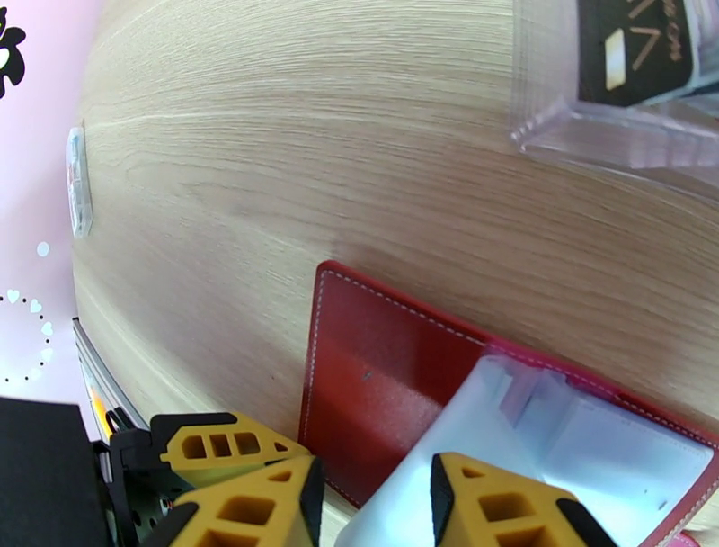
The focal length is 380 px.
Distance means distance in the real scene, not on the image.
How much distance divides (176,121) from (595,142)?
0.198 m

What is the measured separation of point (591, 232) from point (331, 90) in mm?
94

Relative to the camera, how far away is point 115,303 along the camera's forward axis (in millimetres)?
279

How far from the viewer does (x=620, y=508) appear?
0.080 m

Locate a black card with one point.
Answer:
[636, 45]

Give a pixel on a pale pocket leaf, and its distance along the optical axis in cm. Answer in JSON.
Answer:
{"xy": [476, 441], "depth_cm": 9.5}

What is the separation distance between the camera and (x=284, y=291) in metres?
0.148

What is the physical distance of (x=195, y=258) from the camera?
18.1 centimetres

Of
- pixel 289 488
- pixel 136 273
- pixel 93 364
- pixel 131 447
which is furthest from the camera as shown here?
pixel 93 364

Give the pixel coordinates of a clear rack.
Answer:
(575, 135)

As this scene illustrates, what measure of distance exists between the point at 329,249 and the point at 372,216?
21 mm

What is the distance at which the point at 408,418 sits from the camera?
12.0 cm

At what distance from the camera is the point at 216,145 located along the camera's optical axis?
0.156 metres

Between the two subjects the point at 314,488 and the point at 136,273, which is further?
the point at 136,273

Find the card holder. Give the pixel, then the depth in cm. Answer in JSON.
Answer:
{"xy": [377, 387], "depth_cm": 12.5}

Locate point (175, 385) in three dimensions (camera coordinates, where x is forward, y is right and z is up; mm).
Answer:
(232, -137, -72)

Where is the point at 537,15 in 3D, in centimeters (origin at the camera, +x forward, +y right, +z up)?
(7.5, 4.6, 7.4)

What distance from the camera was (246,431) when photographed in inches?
5.66

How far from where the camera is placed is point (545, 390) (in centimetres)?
9.4

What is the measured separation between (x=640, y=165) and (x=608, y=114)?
15 mm

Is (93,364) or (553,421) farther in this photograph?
(93,364)
